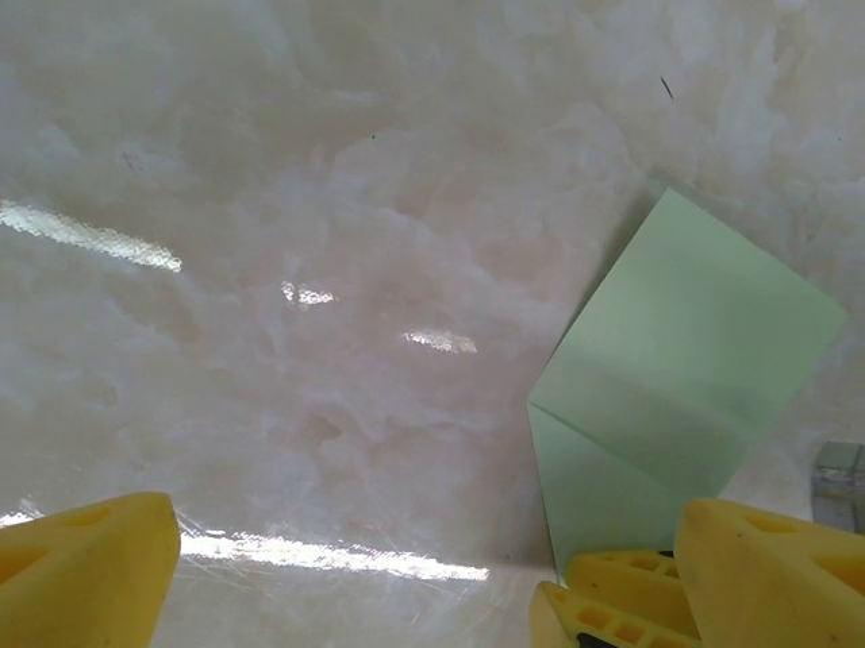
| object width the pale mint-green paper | 15.3 centimetres. |
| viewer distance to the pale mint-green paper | 22.5 centimetres. |
